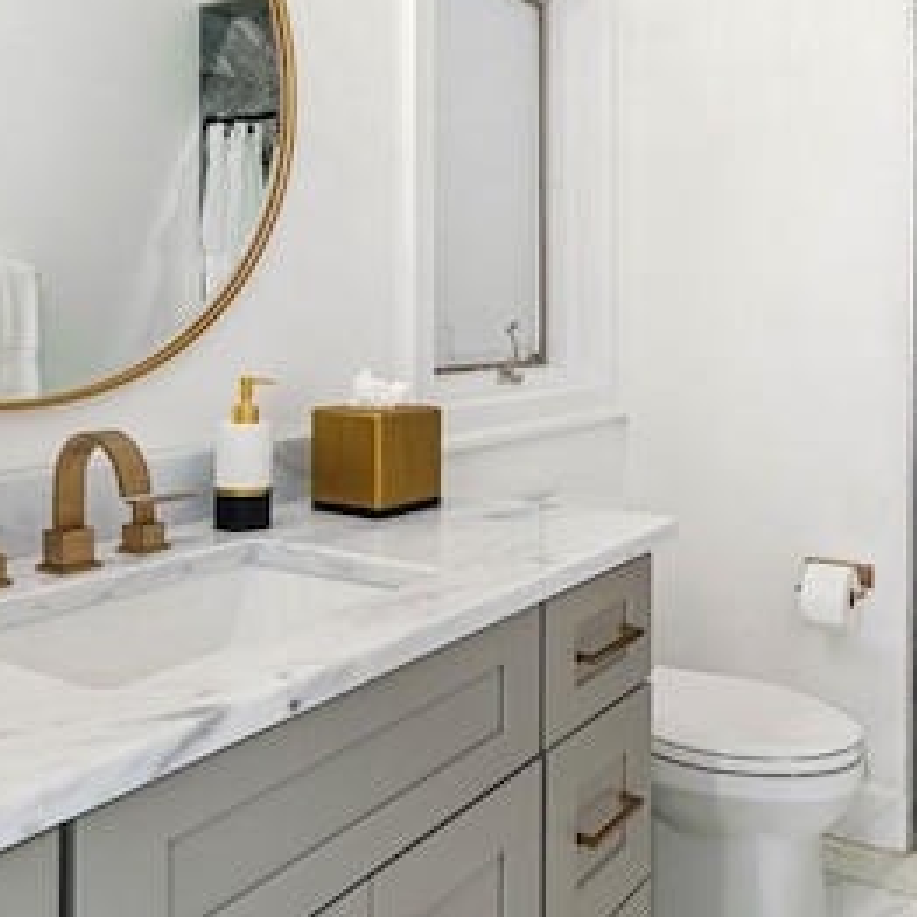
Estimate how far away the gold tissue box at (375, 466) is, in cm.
161.7
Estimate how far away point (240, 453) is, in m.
1.498
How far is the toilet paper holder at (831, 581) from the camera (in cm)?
236.9
